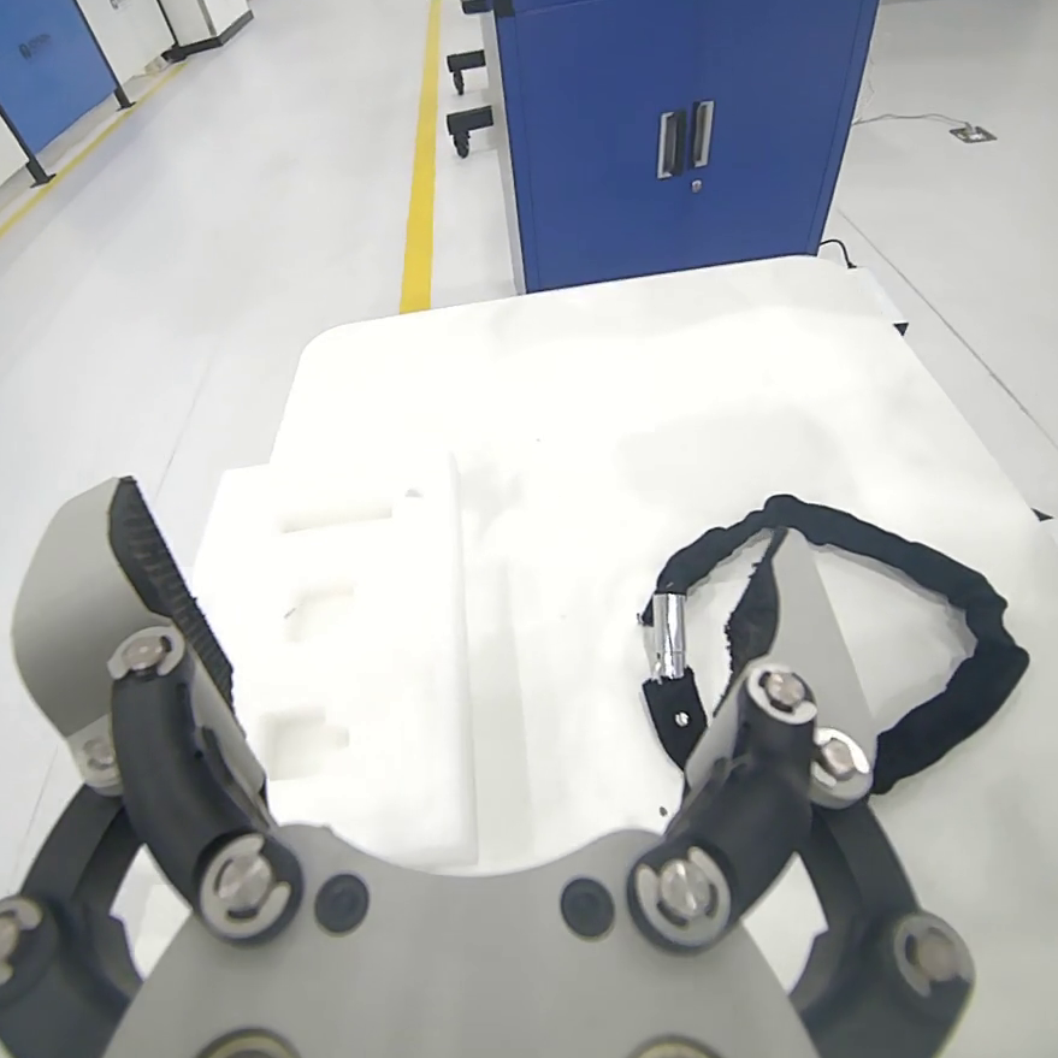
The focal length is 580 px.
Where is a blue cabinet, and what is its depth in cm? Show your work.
Position in the image: (679, 95)
Endpoints: (496, 116), (865, 63)
Apparent span = sqrt((865 - 496)**2 + (116 - 63)**2) = 373 px
Physical span ~ 63.7 cm
Distance = focal length * physical span / apparent span = 580 * 63.7 / 373 = 99.1 cm
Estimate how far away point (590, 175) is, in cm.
106.1
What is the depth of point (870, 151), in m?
1.957
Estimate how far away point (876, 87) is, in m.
2.271
